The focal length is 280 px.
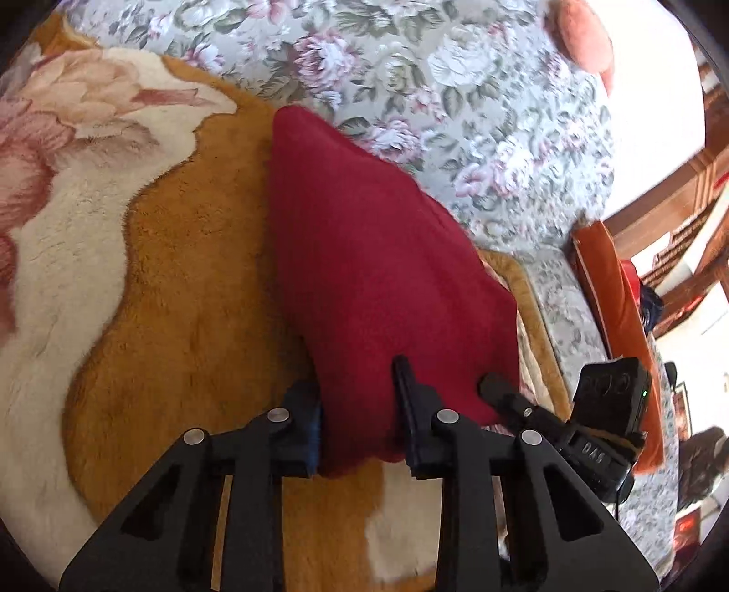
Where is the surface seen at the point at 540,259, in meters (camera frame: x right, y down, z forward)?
(0.409, -0.088, 0.544)

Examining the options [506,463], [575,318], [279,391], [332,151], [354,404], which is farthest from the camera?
[575,318]

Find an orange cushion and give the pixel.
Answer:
[615, 328]

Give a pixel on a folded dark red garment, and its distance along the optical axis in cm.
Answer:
[374,255], 13.8 cm

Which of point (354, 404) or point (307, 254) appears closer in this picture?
point (354, 404)

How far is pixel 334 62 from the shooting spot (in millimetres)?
252

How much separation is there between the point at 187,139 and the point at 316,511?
249mm

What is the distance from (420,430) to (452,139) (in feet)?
1.383

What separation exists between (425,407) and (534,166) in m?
0.566

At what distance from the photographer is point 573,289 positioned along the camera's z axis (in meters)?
0.511

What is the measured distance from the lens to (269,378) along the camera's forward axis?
12.4 cm

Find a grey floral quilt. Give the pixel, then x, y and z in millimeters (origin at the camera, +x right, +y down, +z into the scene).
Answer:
(456, 91), at (143, -310, 320)

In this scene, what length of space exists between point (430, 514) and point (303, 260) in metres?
0.174

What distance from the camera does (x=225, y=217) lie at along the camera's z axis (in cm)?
15.2

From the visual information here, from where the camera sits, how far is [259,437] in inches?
2.69

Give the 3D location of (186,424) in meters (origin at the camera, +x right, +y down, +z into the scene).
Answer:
(-0.070, 0.050, 0.088)

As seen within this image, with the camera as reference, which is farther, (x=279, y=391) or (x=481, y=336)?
(x=481, y=336)

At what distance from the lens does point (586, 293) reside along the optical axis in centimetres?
52.4

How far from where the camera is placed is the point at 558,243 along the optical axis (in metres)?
0.571

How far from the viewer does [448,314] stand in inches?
6.23
